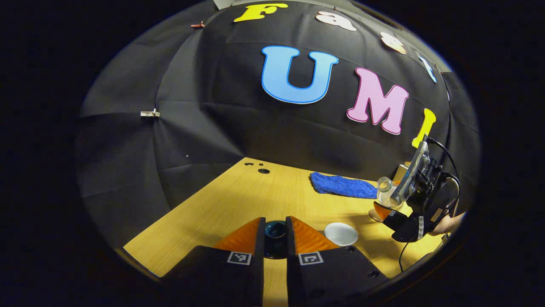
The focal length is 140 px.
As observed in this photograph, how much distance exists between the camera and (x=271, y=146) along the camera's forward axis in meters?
0.660

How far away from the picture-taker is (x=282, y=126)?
597 mm

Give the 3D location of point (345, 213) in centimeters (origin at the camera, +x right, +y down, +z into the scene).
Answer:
(22.8, 20.8, 34.3)

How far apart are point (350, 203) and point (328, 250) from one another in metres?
0.438

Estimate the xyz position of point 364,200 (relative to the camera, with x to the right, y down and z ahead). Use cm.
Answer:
(37.5, 20.8, 43.1)

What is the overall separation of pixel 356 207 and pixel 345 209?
0.053 metres

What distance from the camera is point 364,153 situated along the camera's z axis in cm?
57.4

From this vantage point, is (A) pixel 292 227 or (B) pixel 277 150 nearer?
(A) pixel 292 227

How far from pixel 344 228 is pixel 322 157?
0.458 m

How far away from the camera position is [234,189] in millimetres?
410

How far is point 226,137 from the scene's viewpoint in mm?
663

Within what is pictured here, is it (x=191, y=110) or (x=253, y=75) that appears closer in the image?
(x=253, y=75)

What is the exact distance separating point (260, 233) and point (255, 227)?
1.5 centimetres

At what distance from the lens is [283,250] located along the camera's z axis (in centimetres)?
9.6

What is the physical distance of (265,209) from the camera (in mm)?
335

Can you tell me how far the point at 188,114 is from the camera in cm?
53.8

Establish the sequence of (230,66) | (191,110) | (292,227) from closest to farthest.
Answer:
(292,227) → (230,66) → (191,110)

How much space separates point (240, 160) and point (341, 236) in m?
0.639

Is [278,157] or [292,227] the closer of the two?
[292,227]

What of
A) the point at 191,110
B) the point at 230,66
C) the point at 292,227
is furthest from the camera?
the point at 191,110

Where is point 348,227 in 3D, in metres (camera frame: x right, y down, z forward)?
(0.164, 0.176, 0.218)

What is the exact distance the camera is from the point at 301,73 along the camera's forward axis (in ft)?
1.536

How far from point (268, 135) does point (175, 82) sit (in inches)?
22.66
